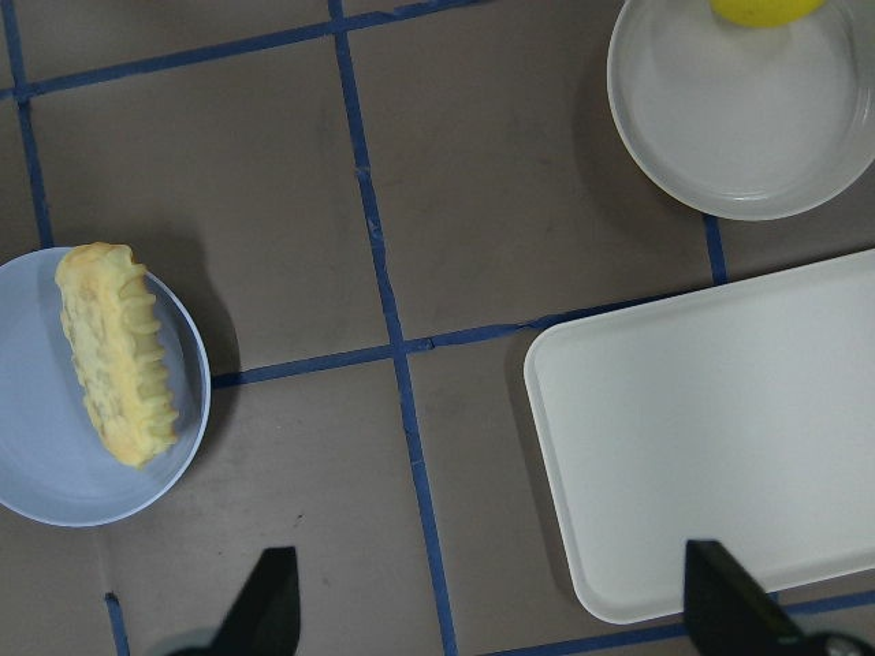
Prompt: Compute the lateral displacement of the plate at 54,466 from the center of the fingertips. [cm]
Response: Left: 30 centimeters

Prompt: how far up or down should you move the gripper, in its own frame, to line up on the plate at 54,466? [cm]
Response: Down: 8 centimeters

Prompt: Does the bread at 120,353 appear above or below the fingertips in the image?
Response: Above

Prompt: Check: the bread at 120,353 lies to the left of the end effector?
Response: Yep

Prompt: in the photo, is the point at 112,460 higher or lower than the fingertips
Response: Higher

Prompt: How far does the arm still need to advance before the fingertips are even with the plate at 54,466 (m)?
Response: Around 0.31 meters

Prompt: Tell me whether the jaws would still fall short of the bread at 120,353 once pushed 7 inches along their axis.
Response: Yep

